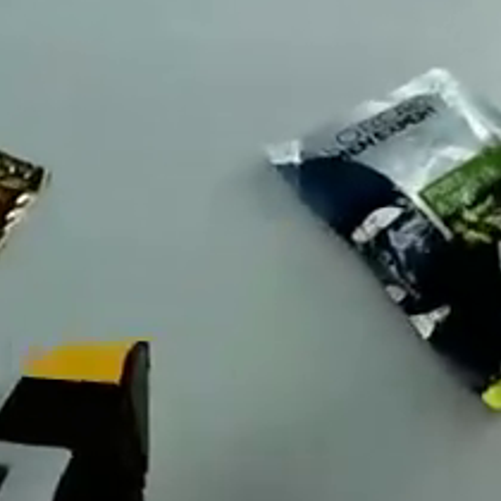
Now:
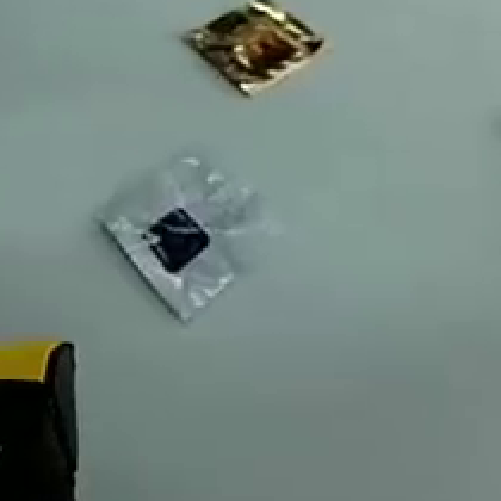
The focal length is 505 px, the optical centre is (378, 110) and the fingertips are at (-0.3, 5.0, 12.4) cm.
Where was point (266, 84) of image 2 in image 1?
out of view
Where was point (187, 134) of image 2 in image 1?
out of view
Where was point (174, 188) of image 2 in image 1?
out of view
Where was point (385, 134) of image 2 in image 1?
[122, 250]
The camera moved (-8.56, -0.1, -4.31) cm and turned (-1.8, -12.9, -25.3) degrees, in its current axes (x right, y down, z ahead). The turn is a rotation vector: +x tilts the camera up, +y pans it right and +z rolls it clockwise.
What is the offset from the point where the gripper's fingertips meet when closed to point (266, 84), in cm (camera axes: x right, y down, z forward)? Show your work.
Match in image 1: out of view, so can't triangulate
Depth ≈ 26.6 cm
Right of the camera = (x - centre x) · depth / focal length = (266 - 378) · 26.6 / 505 = -5.9 cm
Down from the camera = (y - centre y) · depth / focal length = (84 - 110) · 26.6 / 505 = -1.4 cm
Offset = (right, down, depth) - fingertips = (-5.9, -1.4, 26.6) - (-0.3, 5.0, 12.4) = (-5.6, -6.4, 14.2) cm
Between the fingers? no
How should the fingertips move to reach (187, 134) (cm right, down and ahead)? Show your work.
Match in image 1: out of view, so can't triangulate
Depth ≈ 23.2 cm
Right of the camera ≈ -9.3 cm
Down from the camera ≈ 1.2 cm
Offset = (right, down, depth) - fingertips = (-9.3, 1.2, 23.2) - (-0.3, 5.0, 12.4) = (-9.0, -3.8, 10.8) cm
Between the fingers? no
